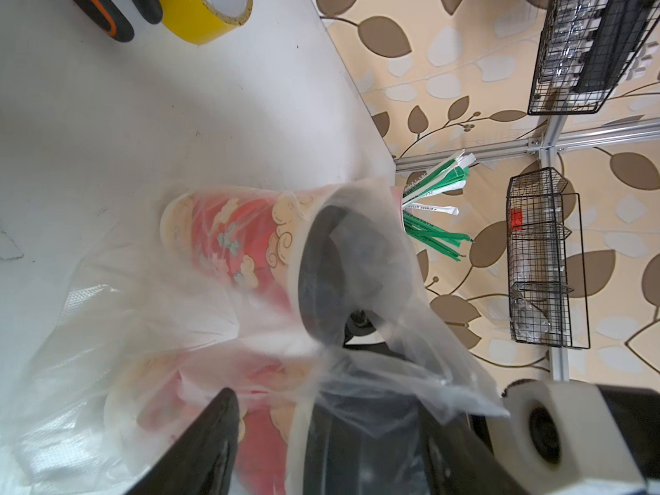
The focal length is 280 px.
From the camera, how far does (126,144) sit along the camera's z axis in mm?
209

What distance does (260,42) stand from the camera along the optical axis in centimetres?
34.0

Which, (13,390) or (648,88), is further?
(648,88)

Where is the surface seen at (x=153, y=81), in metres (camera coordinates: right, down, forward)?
(-0.146, -0.129, 0.227)

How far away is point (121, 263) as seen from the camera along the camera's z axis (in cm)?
20.7

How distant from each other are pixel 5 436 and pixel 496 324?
0.850m

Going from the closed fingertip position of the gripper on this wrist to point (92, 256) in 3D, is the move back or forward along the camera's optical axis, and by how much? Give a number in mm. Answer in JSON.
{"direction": "forward", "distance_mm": 96}

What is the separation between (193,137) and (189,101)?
31 mm

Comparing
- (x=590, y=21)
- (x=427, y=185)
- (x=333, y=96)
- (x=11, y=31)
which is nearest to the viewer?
(x=11, y=31)

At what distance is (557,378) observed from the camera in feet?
2.059

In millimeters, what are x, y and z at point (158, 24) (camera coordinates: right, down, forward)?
(-144, -176, 230)

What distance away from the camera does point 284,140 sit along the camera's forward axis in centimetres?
38.1

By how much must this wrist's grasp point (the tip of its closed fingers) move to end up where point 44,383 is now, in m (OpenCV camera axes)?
(-0.176, 0.028, 0.074)

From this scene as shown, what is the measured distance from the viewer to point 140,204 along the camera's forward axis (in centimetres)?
21.8

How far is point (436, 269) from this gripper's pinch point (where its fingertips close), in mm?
802

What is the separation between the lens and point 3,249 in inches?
6.13

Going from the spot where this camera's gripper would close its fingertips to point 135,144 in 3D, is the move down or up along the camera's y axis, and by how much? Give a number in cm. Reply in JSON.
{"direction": "up", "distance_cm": 12.6}

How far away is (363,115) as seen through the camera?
0.639m

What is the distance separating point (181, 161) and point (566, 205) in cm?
86.2

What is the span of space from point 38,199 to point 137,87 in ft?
0.347

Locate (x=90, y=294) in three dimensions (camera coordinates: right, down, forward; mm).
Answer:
(-165, 30, 190)

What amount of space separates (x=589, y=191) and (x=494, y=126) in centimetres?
27.7

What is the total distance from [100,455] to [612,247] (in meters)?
0.958

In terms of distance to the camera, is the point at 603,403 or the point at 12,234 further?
the point at 12,234

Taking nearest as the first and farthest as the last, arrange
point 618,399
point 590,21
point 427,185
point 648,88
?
1. point 618,399
2. point 590,21
3. point 427,185
4. point 648,88

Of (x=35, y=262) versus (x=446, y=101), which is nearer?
(x=35, y=262)

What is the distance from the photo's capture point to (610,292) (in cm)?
63.4
